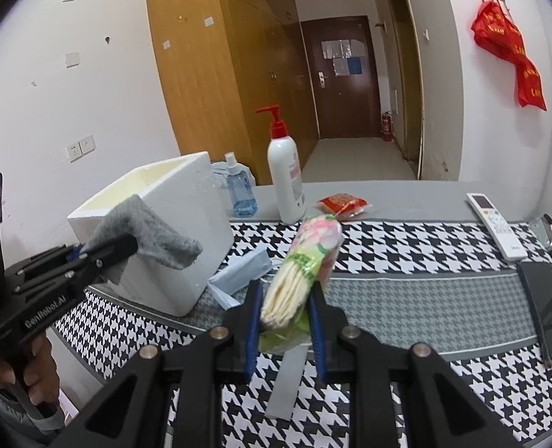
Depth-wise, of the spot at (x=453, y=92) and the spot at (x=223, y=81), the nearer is the spot at (x=453, y=92).
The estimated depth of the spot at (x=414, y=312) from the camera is 0.7 ft.
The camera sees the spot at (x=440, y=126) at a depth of 4.0 ft.
